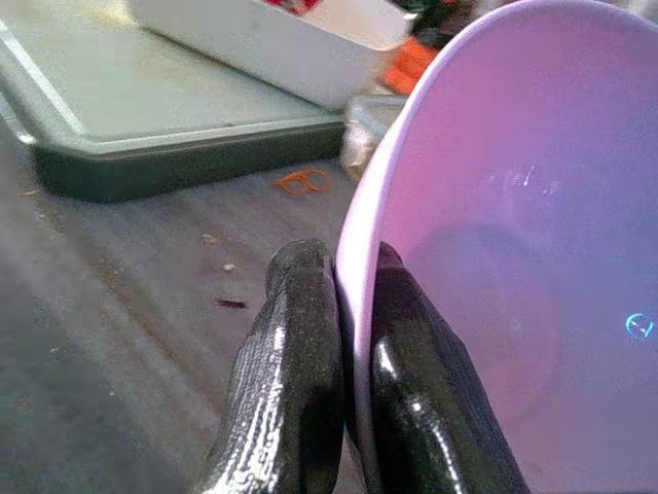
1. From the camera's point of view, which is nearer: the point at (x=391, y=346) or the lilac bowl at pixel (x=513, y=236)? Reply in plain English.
Should be the point at (x=391, y=346).
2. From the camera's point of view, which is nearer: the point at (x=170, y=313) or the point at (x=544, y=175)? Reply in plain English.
Should be the point at (x=544, y=175).
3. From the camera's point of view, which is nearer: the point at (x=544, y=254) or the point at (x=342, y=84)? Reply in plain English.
Should be the point at (x=544, y=254).
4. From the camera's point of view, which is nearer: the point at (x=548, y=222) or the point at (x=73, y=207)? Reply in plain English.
Should be the point at (x=548, y=222).
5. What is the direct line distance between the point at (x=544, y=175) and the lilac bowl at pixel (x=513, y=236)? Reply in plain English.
It comes to 0.023 meters.
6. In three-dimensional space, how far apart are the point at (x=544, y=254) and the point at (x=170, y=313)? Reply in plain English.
Close to 0.143 meters.
